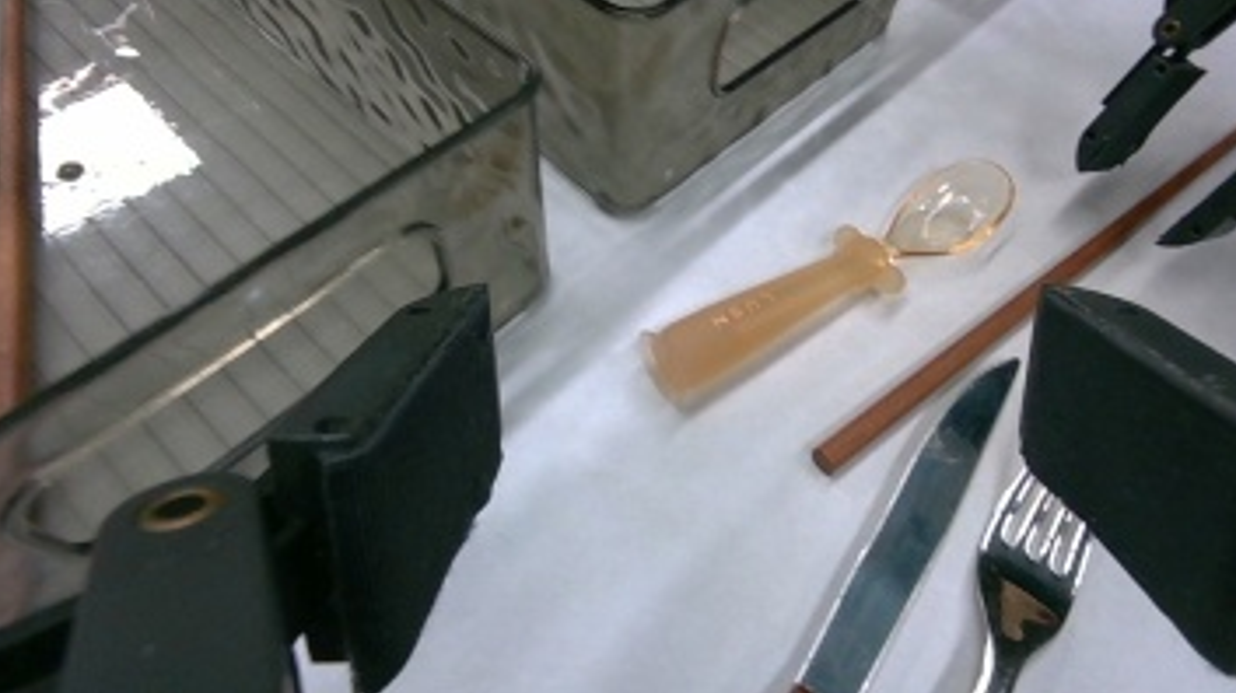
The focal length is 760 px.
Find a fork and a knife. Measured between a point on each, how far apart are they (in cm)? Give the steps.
Fork: at (1020, 582), depth ≈ 18.3 cm
Knife: at (912, 530), depth ≈ 18.8 cm
Gap in the image plane ≈ 2.8 cm
Depth gap = 18.8 - 18.3 = 0.5 cm
Distance = √(gap in the image plane² + depth gap²) = √(2.8² + 0.5²) = 2.8 cm
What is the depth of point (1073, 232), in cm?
25.3
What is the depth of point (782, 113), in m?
0.271
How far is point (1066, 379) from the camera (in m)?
0.089
